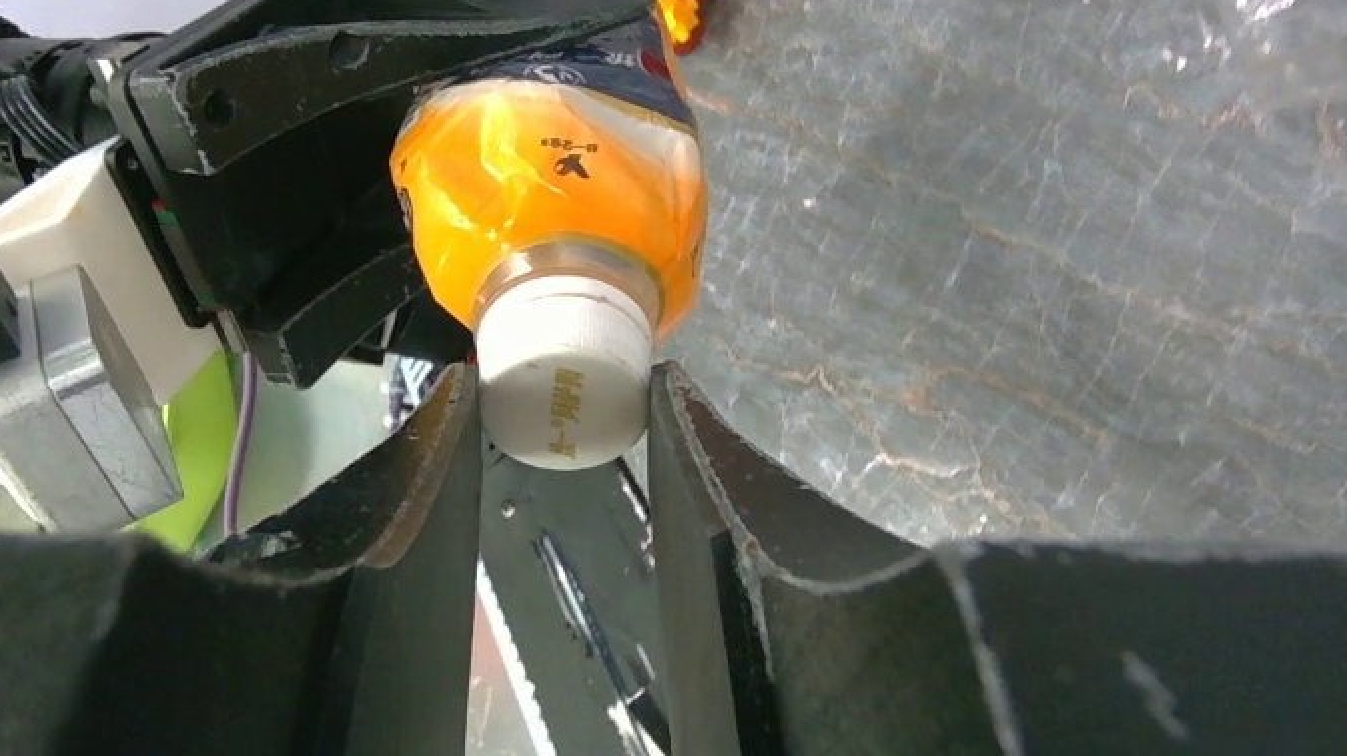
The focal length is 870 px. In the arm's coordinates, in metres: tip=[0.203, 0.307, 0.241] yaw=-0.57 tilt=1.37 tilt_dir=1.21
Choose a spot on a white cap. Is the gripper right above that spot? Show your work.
White cap: at (565, 328)
Where the gripper would land: (1049, 506)
Offset right in the image: about 0.010 m (as if seen from straight overhead; perspective puts the point's pixel left of the landing spot)
Offset up in the image: about 0.004 m
Image right, in the arm's axes = (cos(yaw), sin(yaw)) = (cos(-0.57), sin(-0.57)) = (0.842, -0.540)
Image up, in the arm's axes = (-sin(yaw), cos(yaw)) = (0.540, 0.842)
Move = offset right * image right + offset up * image up = 0.010 * (0.842, -0.540) + 0.004 * (0.540, 0.842) = (0.011, -0.002) m
New position = tip + move = (0.203, 0.307) + (0.011, -0.002) = (0.214, 0.305) m
Distance to move = sqrt(0.011^2 + (-0.002)^2) = 0.011 m
Lined up (within 0.02 m)? 0.011 < 0.02, so yes
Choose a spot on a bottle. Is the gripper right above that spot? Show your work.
Bottle: at (547, 172)
Where the gripper would land: (1049, 506)
Offset right in the image: about 0.003 m
Offset up in the image: about 0.036 m
Image right, in the arm's axes = (cos(yaw), sin(yaw)) = (cos(-0.57), sin(-0.57)) = (0.842, -0.540)
Image up, in the arm's axes = (-sin(yaw), cos(yaw)) = (0.540, 0.842)
Move = offset right * image right + offset up * image up = 0.003 * (0.842, -0.540) + 0.036 * (0.540, 0.842) = (0.022, 0.029) m
New position = tip + move = (0.203, 0.307) + (0.022, 0.029) = (0.225, 0.336) m
Distance to move = sqrt(0.022^2 + 0.029^2) = 0.036 m
Lined up (within 0.02 m)? 0.036 >= 0.02, so no
